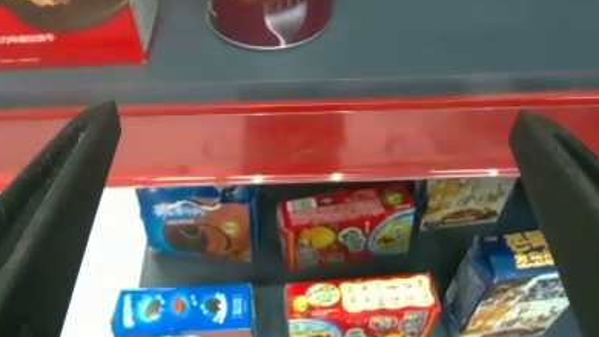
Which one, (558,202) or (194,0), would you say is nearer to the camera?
(558,202)

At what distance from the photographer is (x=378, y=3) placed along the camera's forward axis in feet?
0.861

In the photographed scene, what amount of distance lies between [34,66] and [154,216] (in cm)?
34.9

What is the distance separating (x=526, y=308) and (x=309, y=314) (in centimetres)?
20.1

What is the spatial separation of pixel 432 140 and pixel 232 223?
1.172ft

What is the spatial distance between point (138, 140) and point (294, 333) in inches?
12.71

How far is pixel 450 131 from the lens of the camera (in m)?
0.233

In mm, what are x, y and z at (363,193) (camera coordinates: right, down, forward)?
(69, 27, 557)

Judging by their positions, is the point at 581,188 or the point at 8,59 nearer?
the point at 581,188

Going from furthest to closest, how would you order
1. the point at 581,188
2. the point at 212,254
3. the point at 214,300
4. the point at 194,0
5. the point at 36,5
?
the point at 212,254, the point at 214,300, the point at 194,0, the point at 36,5, the point at 581,188

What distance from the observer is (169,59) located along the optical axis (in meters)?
0.236

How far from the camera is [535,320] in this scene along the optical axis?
19.98 inches

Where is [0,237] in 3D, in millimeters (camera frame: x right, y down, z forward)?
(-52, 12, 85)

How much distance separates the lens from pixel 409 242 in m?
0.587

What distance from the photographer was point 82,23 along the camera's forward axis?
0.710 ft

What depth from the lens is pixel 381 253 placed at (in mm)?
588

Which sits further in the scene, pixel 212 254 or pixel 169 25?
pixel 212 254

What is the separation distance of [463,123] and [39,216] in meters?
0.189

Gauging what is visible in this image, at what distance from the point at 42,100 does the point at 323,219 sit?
0.357 metres

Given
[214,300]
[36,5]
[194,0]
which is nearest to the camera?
[36,5]

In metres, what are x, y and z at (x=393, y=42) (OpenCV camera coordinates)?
(0.045, -0.060, 0.243)

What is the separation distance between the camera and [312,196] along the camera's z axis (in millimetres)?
554

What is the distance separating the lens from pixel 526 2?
26.4cm
